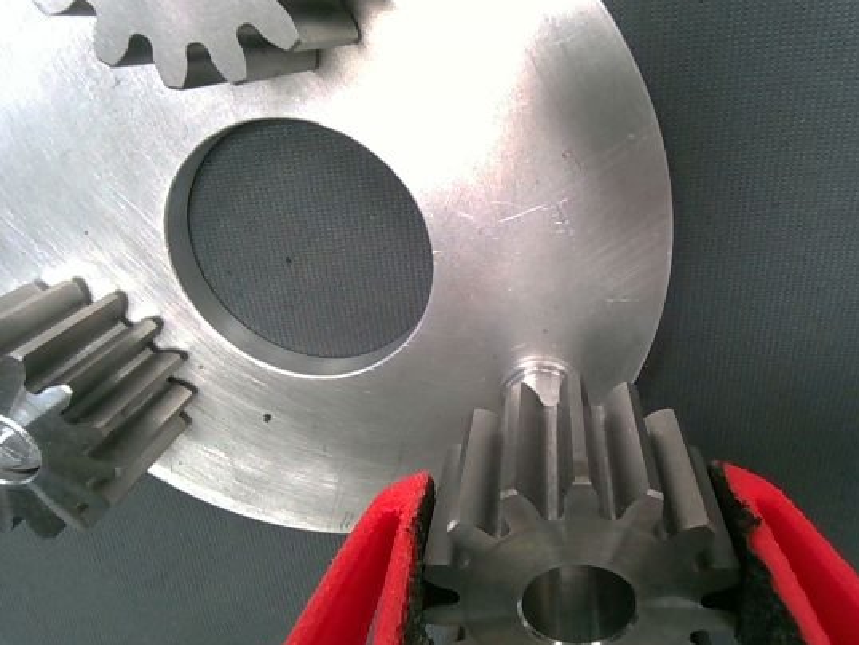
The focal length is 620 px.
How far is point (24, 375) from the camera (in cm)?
9.8
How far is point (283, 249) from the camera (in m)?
0.122
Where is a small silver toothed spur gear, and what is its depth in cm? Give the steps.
Pixel: (564, 559)
Opposite edges: (435, 504), (736, 564)
Span in pixels = √((736 − 435)² + (564 − 504)²) = 307 px
Physical span ≈ 4.0 cm
Depth = focal length × physical span / span in pixels = 620 × 4.0 / 307 = 8.1 cm
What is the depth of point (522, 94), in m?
0.099
